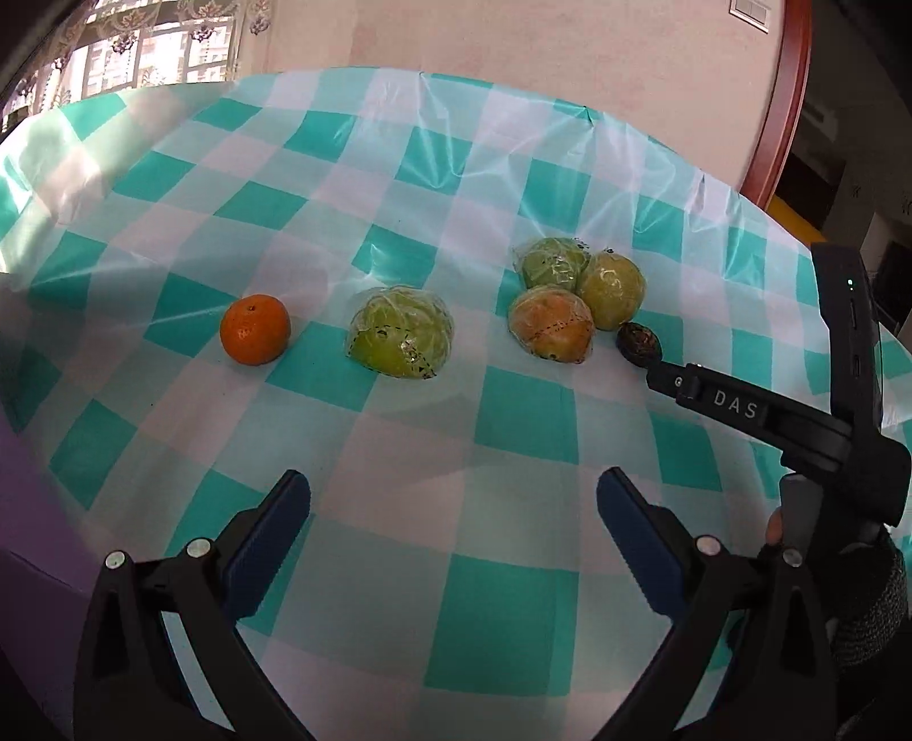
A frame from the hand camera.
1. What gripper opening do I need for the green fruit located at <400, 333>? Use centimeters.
I'd put it at 5.5 centimeters.
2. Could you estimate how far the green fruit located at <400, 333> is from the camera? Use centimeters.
Estimated at 17.7 centimeters.
